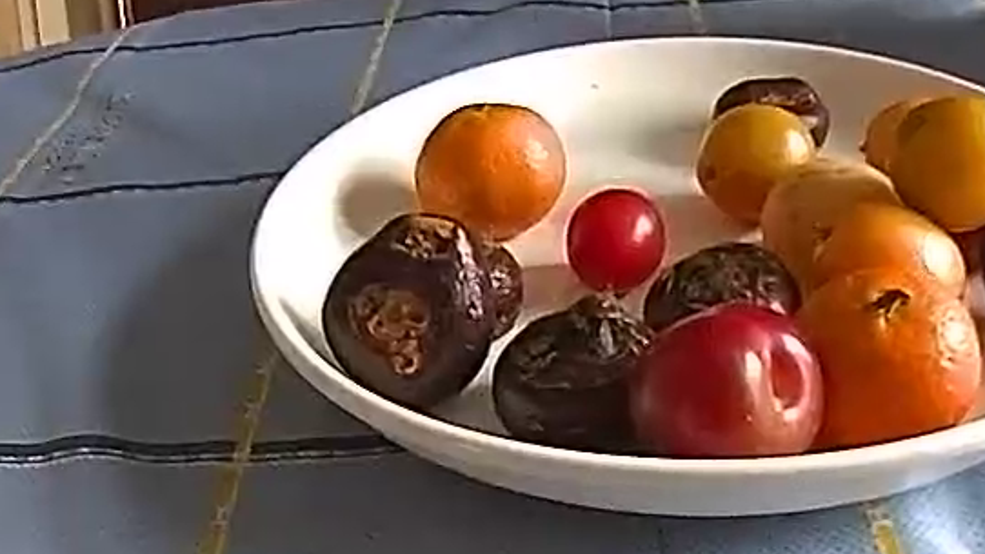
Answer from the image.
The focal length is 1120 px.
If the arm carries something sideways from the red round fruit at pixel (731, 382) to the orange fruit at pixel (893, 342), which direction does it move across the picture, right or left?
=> Right
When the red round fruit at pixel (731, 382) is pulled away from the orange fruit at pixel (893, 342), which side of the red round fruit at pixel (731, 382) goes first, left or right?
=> Left
